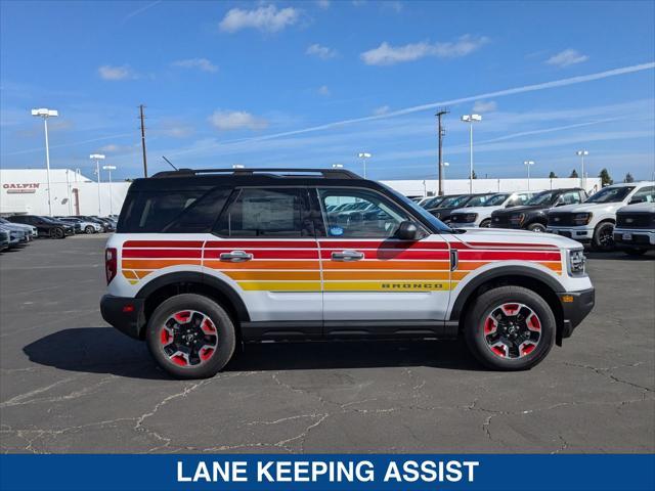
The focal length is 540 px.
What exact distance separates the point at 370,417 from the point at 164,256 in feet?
7.64

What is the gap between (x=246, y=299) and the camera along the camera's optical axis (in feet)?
16.1

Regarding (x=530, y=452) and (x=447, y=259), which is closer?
(x=530, y=452)

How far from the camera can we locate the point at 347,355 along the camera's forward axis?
19.0 ft

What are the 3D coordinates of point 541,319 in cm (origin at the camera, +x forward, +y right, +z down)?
(496, 198, 69)

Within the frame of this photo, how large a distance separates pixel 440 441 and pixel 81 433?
2580 mm

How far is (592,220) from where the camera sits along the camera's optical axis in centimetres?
1490

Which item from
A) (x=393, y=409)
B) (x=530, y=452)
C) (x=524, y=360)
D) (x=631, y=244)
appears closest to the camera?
(x=530, y=452)

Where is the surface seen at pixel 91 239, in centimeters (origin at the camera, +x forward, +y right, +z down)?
(3356, -1474, -35)

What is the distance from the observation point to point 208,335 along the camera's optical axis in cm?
497

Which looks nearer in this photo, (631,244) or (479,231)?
(479,231)

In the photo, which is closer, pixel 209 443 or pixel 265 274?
pixel 209 443

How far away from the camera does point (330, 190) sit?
5.07m

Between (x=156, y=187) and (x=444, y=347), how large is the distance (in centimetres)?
352

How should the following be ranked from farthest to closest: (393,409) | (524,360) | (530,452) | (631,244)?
(631,244) → (524,360) → (393,409) → (530,452)

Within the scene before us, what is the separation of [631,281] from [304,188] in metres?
8.07

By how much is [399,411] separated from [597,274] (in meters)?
8.72

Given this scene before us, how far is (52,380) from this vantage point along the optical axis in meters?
5.18

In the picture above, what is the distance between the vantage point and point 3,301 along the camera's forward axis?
990 cm

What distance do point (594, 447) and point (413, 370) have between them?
75.7 inches

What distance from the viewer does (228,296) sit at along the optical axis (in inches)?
193

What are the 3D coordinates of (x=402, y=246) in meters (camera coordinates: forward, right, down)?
(4.88, 0.68, 0.00)

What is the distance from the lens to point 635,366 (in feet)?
17.1
